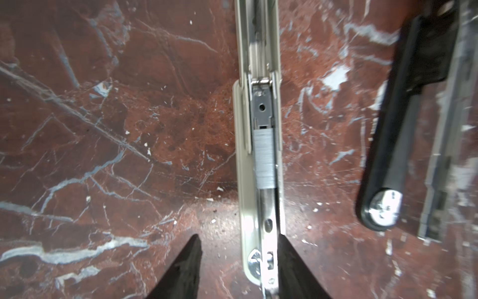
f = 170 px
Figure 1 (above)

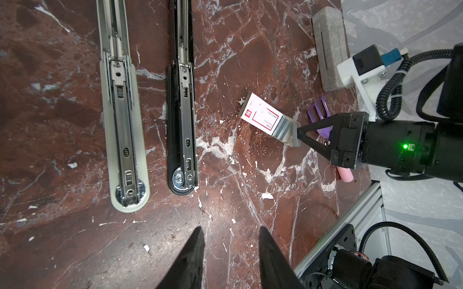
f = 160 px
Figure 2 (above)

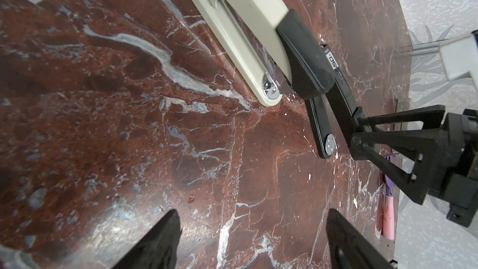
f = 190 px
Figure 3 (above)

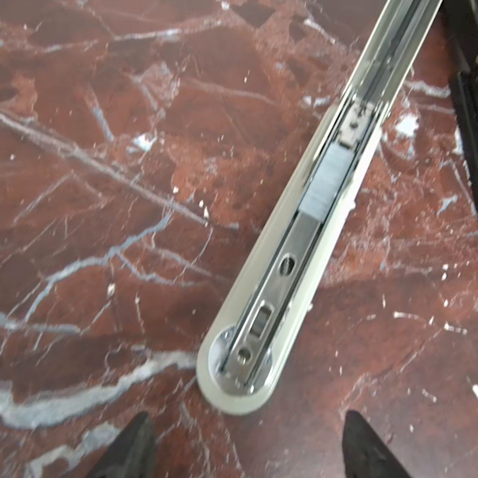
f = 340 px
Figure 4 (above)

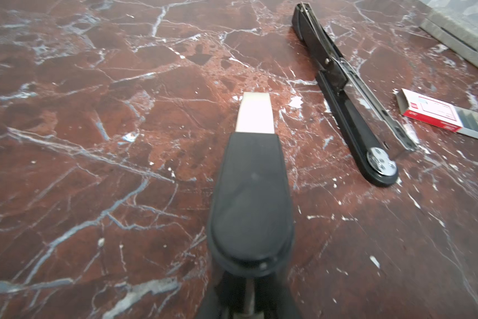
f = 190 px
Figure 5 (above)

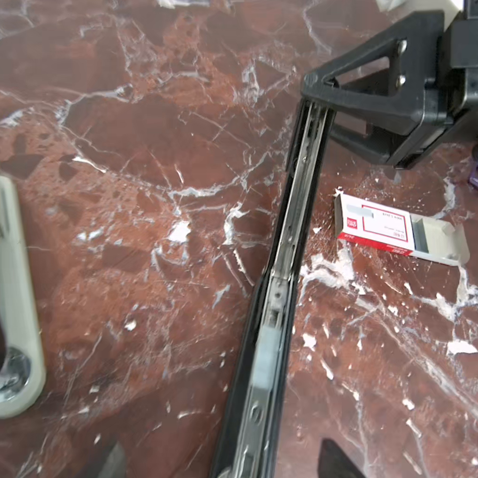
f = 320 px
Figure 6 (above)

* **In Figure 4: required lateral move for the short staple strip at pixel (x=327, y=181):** right
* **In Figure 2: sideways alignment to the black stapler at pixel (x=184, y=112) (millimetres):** left: 51
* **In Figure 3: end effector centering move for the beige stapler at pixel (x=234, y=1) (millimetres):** left: 10 / up: 92
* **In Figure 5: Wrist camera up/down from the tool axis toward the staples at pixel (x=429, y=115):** up
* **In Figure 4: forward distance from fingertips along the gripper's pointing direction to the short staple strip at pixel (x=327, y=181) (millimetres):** 96
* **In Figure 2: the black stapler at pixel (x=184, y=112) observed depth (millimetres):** 189
